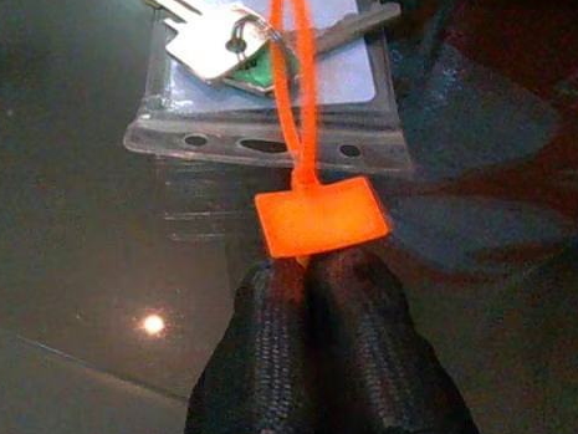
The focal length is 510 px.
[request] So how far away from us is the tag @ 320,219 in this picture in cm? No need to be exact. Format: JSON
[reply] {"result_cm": 10}
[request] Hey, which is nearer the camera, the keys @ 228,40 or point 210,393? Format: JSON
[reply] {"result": "point 210,393"}
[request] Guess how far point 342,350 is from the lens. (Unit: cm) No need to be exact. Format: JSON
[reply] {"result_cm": 7}
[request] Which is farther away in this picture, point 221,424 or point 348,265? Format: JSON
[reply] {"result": "point 348,265"}
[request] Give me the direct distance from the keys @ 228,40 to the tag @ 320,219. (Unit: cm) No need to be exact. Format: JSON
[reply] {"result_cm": 6}
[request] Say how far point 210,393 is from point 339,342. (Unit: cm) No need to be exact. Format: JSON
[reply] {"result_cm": 2}
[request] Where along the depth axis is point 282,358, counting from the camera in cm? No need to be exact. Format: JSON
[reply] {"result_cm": 7}
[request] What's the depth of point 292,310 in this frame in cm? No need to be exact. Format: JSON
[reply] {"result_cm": 7}
